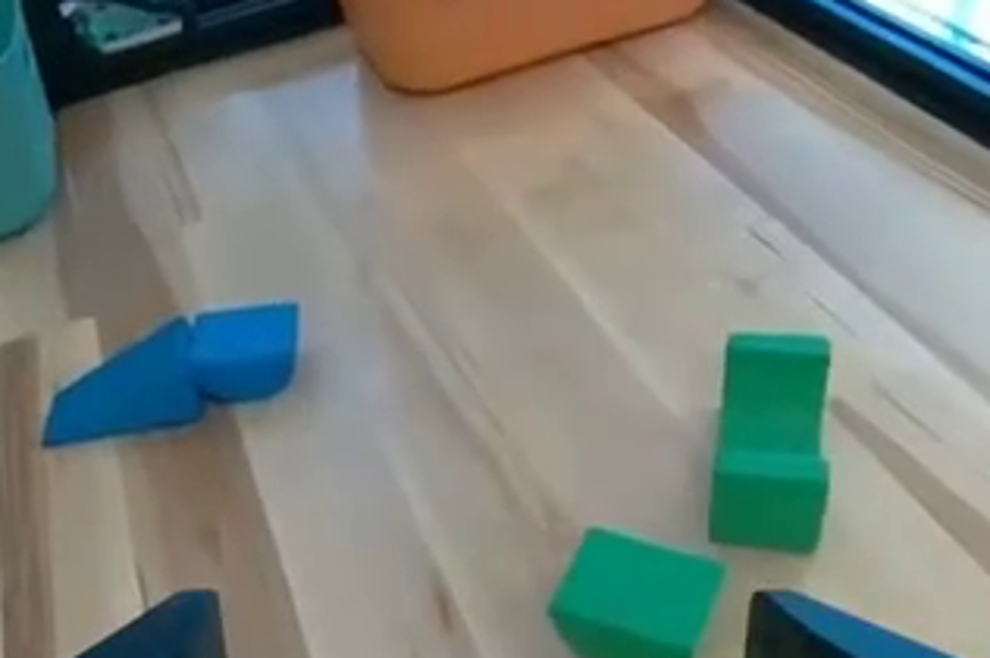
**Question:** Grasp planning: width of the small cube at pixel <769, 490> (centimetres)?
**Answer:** It's about 3.0 centimetres across.

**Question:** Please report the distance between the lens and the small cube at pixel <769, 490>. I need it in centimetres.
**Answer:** It's roughly 27.1 centimetres from the lens.

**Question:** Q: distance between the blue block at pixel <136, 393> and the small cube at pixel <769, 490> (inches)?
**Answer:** About 8.5 inches.

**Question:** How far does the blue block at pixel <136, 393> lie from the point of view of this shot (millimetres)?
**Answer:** It's roughly 363 millimetres from the lens.

